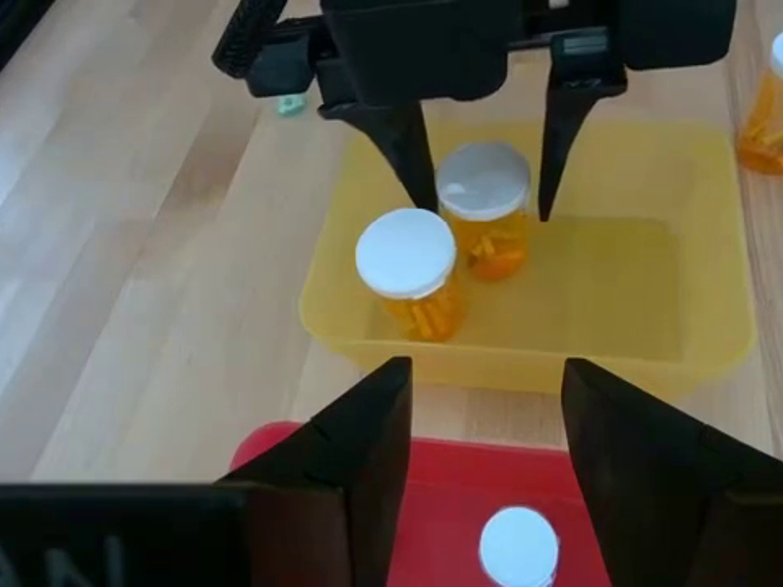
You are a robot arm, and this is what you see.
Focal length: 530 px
Would the hand remain short of the yellow bin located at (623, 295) following a 20 inches forward move along its axis?
Answer:
no
Which way is the yellow bin from the gripper, left or right?
Answer:
The answer is right.
